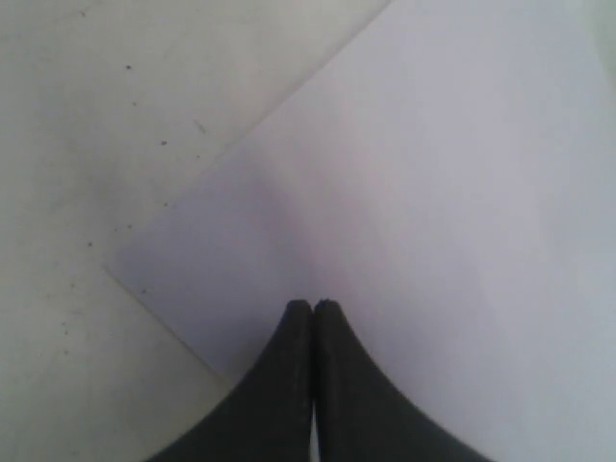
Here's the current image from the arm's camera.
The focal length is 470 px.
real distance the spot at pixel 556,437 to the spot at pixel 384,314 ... 9.2 cm.
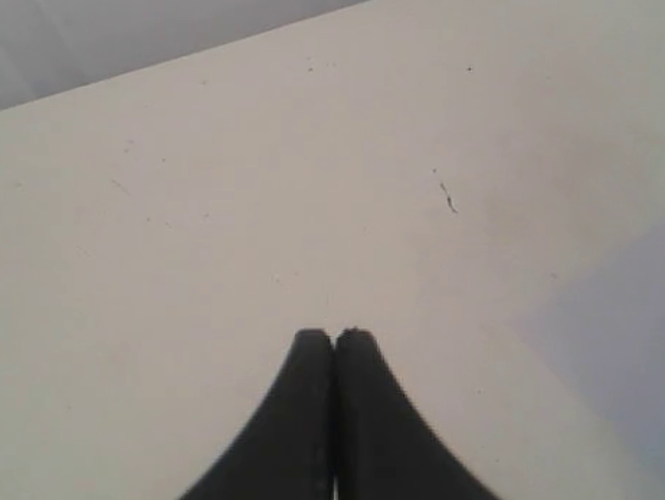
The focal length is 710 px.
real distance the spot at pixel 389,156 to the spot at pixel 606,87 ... 16.5 cm.
